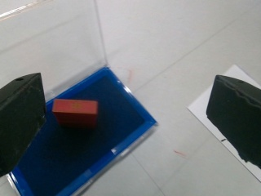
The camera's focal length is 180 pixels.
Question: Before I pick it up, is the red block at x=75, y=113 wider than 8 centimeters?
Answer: No.

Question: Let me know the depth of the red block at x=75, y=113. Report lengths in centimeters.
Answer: In this image, the depth of the red block at x=75, y=113 is roughly 14.4 centimeters.

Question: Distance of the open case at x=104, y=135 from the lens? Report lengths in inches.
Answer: The open case at x=104, y=135 is at a depth of 6.6 inches.

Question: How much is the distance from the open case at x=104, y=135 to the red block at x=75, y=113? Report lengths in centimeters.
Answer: The 3D distance between the open case at x=104, y=135 and the red block at x=75, y=113 comes to 4.0 centimeters.

